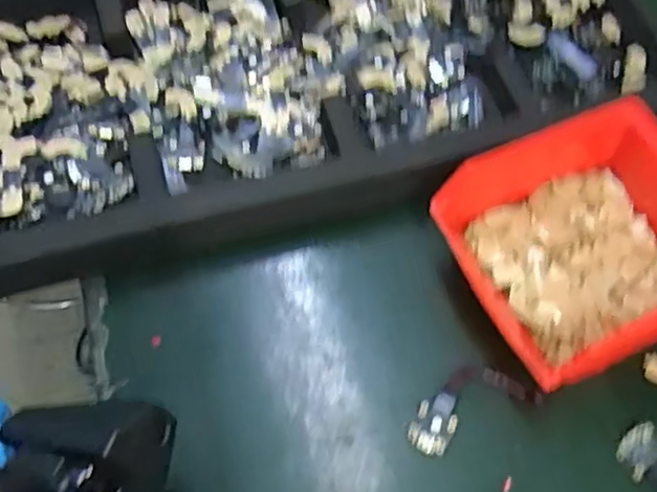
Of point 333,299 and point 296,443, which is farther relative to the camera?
point 333,299

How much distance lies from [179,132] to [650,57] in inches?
12.33

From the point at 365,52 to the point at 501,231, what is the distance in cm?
15.8

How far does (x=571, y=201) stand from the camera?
39.4 centimetres

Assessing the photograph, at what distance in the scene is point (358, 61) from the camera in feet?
1.480

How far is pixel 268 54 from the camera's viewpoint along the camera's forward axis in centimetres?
45.6

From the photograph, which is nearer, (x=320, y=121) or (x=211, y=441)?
(x=211, y=441)

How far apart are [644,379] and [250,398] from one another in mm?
214

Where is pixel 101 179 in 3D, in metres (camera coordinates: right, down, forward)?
(-0.134, -0.039, 0.414)

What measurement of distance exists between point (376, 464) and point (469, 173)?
6.31 inches

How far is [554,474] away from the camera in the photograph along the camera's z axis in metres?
0.333

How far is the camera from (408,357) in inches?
14.27

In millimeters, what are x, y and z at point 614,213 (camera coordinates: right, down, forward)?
(169, -20, 387)

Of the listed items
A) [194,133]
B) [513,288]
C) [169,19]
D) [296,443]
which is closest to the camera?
[296,443]

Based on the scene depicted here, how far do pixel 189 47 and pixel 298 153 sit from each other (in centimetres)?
11.3

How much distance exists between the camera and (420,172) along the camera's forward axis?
392mm

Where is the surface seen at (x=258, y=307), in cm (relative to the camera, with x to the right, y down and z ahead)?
(-3.9, 3.4, 37.7)

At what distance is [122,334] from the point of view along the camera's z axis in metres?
0.375

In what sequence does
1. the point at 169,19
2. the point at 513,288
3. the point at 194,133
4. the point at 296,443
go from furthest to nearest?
1. the point at 169,19
2. the point at 194,133
3. the point at 513,288
4. the point at 296,443

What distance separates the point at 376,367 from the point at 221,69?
0.732ft

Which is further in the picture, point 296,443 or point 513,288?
point 513,288

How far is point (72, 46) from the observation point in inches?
18.36

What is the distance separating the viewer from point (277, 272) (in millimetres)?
390
